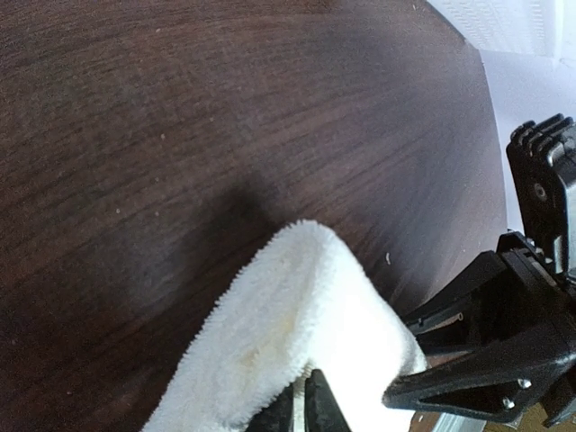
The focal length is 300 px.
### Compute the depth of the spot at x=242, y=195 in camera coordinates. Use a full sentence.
The scene depth at the spot at x=242, y=195 is 3.7 inches.

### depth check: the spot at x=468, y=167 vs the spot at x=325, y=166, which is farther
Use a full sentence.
Of the spot at x=468, y=167 and the spot at x=325, y=166, the one farther from the camera is the spot at x=468, y=167.

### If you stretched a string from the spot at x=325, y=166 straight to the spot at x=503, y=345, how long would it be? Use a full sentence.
The distance of the spot at x=325, y=166 from the spot at x=503, y=345 is about 4.2 inches.

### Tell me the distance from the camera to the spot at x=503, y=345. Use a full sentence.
The distance from the camera to the spot at x=503, y=345 is 3.9 inches.

